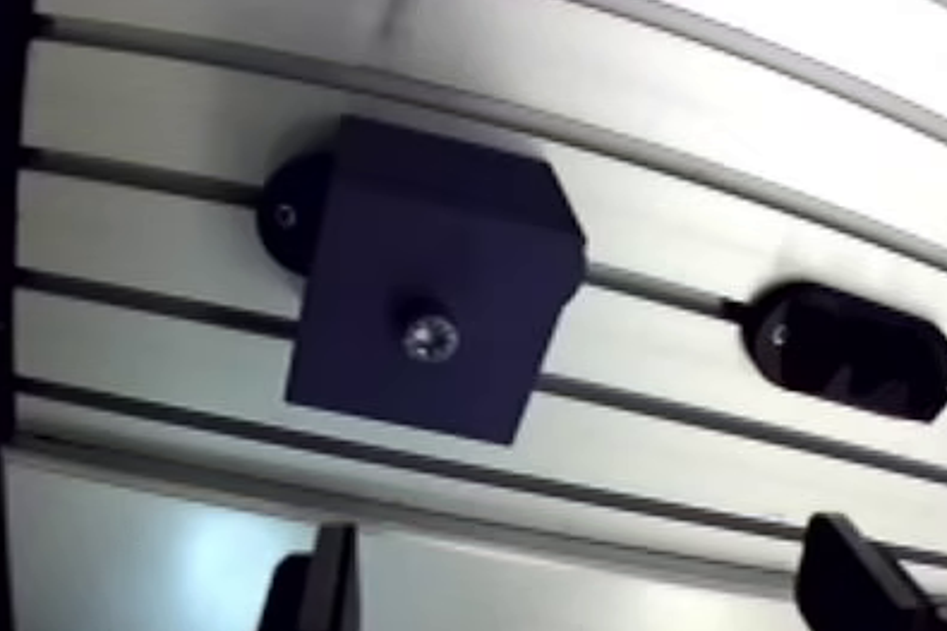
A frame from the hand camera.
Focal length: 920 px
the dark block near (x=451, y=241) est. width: 7.3 centimeters
